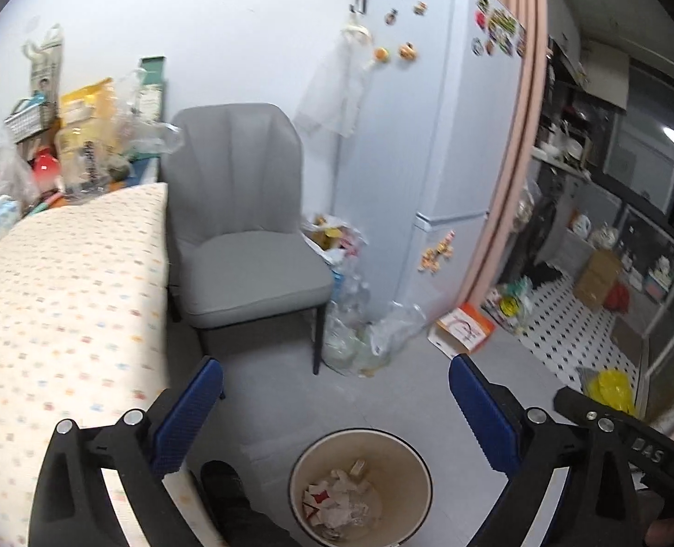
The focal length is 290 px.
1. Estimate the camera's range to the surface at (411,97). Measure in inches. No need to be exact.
30 inches
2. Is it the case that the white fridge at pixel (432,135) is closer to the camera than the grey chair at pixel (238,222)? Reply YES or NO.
YES
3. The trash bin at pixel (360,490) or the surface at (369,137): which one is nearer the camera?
The trash bin at pixel (360,490)
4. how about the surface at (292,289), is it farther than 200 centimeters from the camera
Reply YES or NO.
NO
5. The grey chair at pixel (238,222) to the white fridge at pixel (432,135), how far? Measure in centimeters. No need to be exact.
71 centimeters
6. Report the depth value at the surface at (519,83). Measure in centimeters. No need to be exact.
76 centimeters
